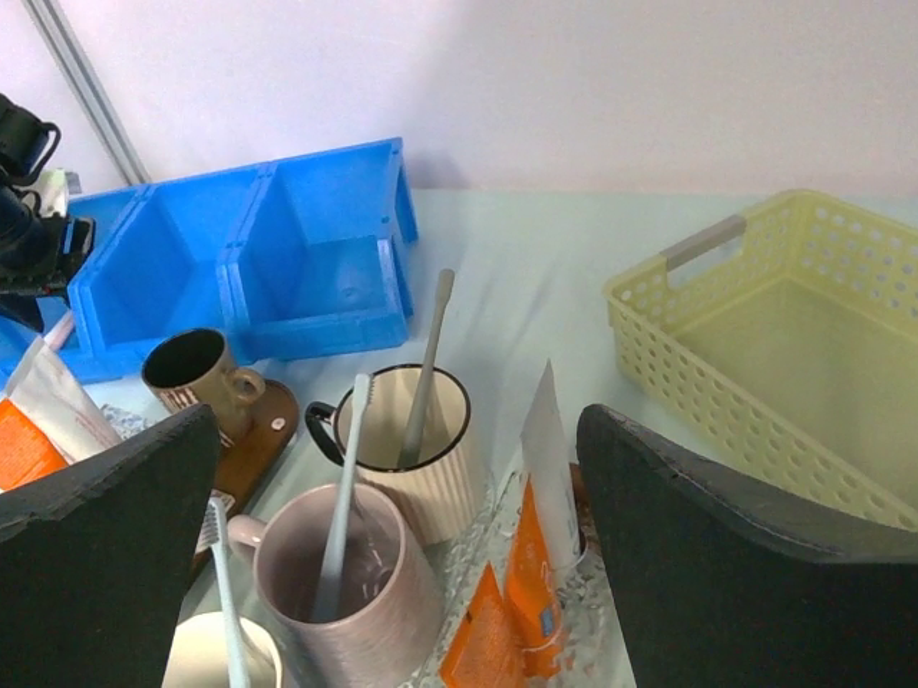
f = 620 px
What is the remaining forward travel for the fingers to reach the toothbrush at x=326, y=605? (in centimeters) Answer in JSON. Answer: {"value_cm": 3.1}
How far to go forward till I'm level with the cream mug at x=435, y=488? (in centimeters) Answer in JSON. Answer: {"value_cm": 9.0}
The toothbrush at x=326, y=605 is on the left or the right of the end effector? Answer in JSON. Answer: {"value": "left"}
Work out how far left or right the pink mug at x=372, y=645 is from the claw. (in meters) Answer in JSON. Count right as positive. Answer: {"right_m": -0.012}
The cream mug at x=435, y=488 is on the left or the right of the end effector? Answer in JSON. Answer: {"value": "right"}
